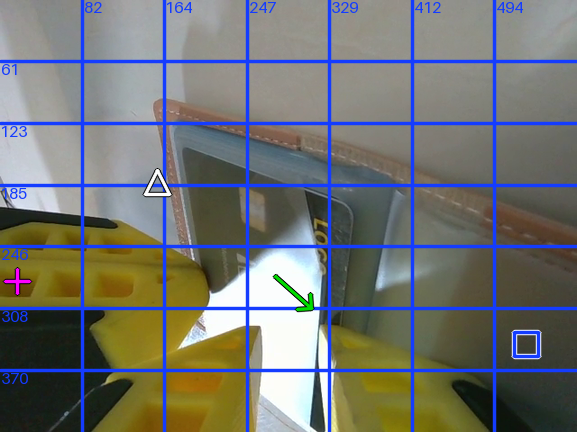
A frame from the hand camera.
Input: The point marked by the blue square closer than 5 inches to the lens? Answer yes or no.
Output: Yes
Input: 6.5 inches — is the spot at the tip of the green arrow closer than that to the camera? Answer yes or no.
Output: Yes
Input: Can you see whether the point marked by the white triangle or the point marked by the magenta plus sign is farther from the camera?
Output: The point marked by the white triangle
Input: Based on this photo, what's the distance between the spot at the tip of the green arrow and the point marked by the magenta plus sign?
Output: 3.1 inches
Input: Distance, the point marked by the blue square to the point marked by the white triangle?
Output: 5.4 inches
